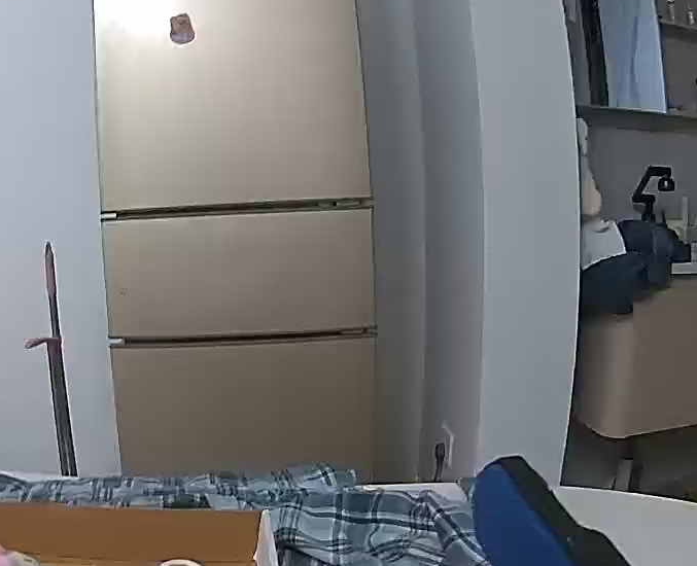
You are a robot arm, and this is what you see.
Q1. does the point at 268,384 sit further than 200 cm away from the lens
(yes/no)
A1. No

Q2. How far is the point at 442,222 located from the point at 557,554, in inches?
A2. Roughly 61.0 in in a straight line.

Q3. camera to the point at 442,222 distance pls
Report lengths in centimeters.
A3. Close to 160.8 cm.

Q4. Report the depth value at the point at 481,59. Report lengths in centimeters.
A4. It's roughly 128.1 cm from the lens.

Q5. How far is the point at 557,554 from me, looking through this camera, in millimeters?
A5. The point at 557,554 sits about 86 mm away.

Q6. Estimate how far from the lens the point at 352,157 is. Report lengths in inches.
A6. I'd estimate 46.7 in.

